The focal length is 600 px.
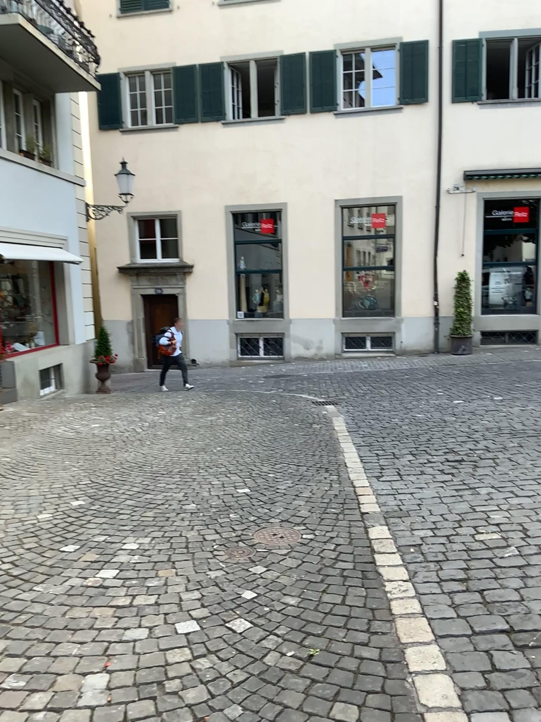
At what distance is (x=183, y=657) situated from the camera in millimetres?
2416

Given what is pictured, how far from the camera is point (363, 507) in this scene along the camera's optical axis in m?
4.20

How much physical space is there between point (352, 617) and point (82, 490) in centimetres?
275

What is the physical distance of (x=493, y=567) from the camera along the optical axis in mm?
3160

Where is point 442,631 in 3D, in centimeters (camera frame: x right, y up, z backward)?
(73, -117, -256)

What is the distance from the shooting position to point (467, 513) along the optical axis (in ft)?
13.0

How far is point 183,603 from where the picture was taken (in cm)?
287

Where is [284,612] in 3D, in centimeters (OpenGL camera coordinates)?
(6, -117, -279)

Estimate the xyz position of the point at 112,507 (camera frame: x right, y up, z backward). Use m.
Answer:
(-1.15, -1.07, -4.32)

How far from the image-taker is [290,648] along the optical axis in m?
2.48

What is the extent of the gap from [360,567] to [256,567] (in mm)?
568

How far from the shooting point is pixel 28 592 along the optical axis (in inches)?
120

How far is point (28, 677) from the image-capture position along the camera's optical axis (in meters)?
2.31

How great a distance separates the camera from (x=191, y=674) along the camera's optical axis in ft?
7.57
